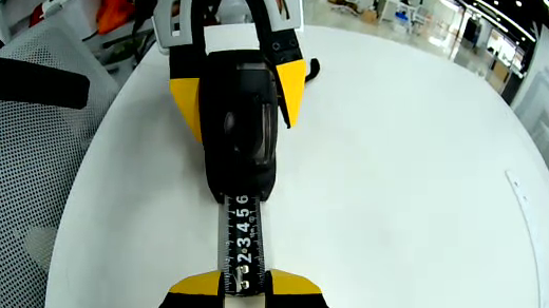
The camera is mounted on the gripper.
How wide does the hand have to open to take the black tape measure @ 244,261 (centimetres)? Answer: 2.1 cm.
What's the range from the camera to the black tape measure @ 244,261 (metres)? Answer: 0.114 m.
